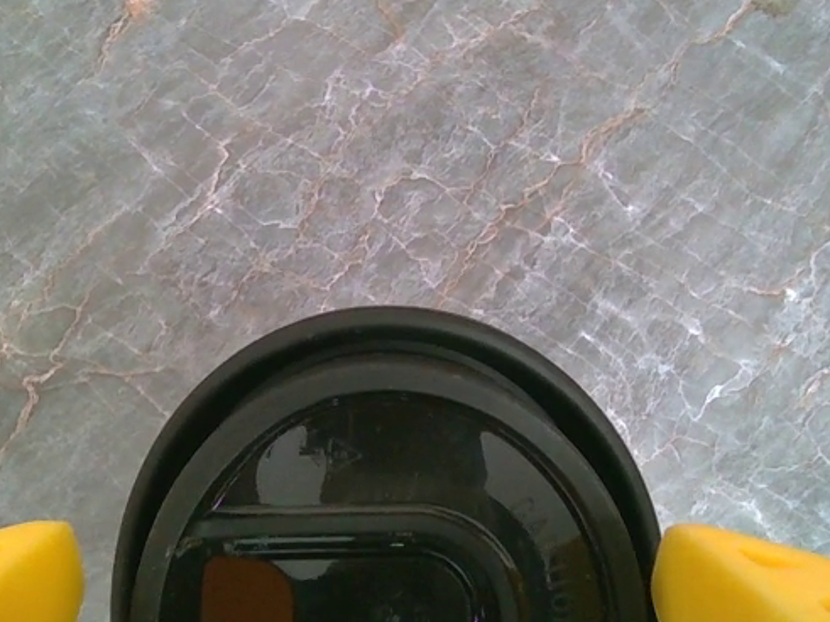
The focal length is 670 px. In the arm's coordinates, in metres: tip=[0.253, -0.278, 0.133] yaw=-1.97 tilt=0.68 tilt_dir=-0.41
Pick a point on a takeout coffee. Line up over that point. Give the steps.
Takeout coffee: at (391, 462)
Spot straight below the gripper: (365, 555)
Error right in the image ≈ 0.003 m
Error up in the image ≈ 0.012 m
Image right, in the arm's axes = (cos(yaw), sin(yaw)) = (cos(-1.97), sin(-1.97)) = (-0.389, -0.921)
Image up, in the arm's axes = (-sin(yaw), cos(yaw)) = (0.921, -0.389)
Move = error right · image right + error up · image up = 0.003 · (-0.389, -0.921) + 0.012 · (0.921, -0.389) = (0.010, -0.007) m
Goal = tip + move = (0.253, -0.278) + (0.010, -0.007) = (0.263, -0.285) m
Distance to move = √(0.010² + (-0.007)²) = 0.012 m
Lined up already (within 0.02 m)? 0.012 < 0.02, so yes
